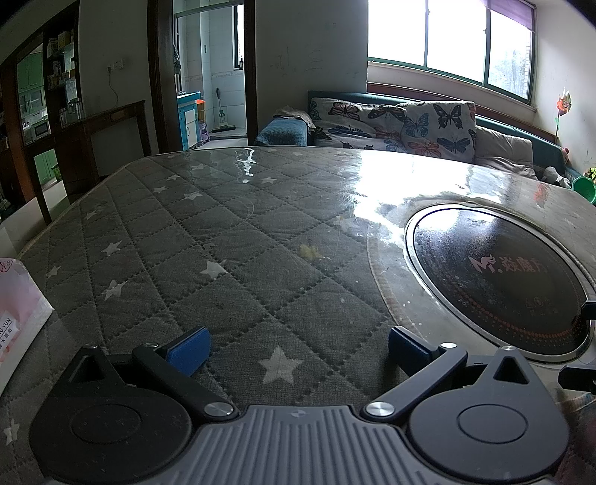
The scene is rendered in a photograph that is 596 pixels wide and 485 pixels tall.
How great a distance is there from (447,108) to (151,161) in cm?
180.9

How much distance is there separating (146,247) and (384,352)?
0.230m

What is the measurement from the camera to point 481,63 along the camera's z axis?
1864 millimetres

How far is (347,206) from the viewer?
305 mm

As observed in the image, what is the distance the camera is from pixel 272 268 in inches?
8.64

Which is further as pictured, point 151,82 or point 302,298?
point 151,82

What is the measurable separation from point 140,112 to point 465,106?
7.988 ft

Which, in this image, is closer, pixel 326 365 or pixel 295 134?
pixel 326 365

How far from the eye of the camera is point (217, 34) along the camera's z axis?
2.969m

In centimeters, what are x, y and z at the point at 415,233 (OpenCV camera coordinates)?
(11.7, -3.1, 26.6)

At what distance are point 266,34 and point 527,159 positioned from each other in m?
2.124

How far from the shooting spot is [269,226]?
269 millimetres

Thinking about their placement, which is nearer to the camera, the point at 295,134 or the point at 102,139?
the point at 295,134

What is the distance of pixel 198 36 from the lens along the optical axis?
2817mm

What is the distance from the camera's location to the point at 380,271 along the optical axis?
0.711ft

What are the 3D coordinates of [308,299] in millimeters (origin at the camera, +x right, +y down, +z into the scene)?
(5, 24, 193)

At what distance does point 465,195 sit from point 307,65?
5.838 ft

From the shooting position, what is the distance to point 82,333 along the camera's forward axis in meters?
0.157

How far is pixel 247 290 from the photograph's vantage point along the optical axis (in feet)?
0.654

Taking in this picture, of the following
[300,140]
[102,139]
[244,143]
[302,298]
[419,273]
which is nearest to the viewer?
[302,298]

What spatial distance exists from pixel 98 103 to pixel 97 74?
0.284m

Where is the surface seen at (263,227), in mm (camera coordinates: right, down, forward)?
(-36, -35, 267)

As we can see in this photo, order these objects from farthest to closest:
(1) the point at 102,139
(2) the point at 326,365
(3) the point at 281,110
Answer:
1. (1) the point at 102,139
2. (3) the point at 281,110
3. (2) the point at 326,365
